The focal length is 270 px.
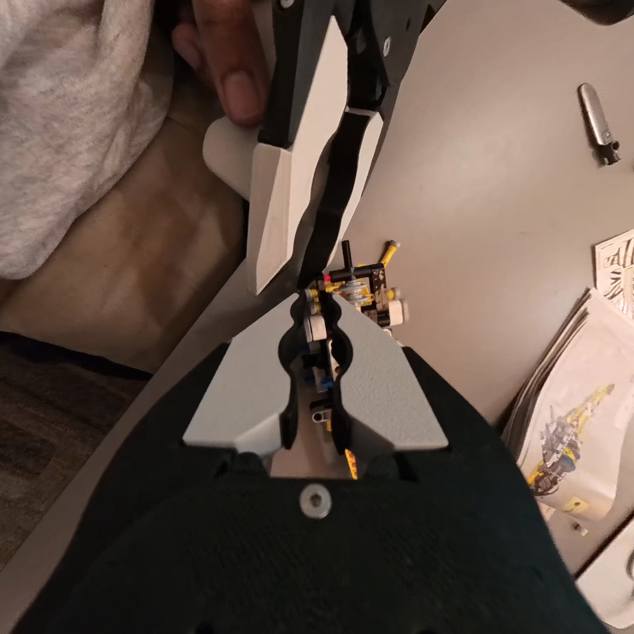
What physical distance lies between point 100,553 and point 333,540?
41 mm

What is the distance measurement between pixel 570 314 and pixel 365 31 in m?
0.270

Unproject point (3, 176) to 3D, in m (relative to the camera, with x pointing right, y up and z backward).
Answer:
(-0.139, 0.062, -0.118)

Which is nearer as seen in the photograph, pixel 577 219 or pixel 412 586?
pixel 412 586

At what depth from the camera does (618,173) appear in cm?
21.3

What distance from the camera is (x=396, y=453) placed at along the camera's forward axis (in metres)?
0.063

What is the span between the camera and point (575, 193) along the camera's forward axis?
211mm

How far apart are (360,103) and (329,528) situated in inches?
6.59

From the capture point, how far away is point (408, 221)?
7.60 inches

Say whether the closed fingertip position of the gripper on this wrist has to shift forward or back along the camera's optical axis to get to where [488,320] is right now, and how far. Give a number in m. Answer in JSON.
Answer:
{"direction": "forward", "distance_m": 0.071}

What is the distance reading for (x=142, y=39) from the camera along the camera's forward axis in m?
0.112

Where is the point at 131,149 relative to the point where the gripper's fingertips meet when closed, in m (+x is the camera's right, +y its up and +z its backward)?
(-0.113, 0.088, -0.010)

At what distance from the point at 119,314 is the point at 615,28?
0.419 metres

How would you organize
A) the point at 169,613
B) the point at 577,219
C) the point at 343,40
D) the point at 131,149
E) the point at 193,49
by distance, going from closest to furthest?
the point at 169,613 → the point at 343,40 → the point at 193,49 → the point at 131,149 → the point at 577,219

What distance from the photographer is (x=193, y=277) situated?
210mm

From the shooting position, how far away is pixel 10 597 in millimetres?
201

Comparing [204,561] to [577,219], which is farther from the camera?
[577,219]

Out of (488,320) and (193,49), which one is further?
(488,320)

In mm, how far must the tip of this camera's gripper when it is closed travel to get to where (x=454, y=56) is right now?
181

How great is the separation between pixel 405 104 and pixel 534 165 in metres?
0.111

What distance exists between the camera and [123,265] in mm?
196

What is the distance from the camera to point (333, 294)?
126 mm

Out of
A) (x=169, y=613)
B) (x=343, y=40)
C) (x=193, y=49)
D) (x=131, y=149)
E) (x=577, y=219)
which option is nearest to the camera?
(x=169, y=613)

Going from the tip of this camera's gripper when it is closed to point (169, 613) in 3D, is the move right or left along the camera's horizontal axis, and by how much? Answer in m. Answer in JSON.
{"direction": "left", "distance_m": 0.021}

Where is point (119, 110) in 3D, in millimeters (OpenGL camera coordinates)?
(-91, 95, -122)

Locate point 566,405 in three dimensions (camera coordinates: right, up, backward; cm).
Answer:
(22.9, -8.1, -24.4)

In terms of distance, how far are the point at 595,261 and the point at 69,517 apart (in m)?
0.464
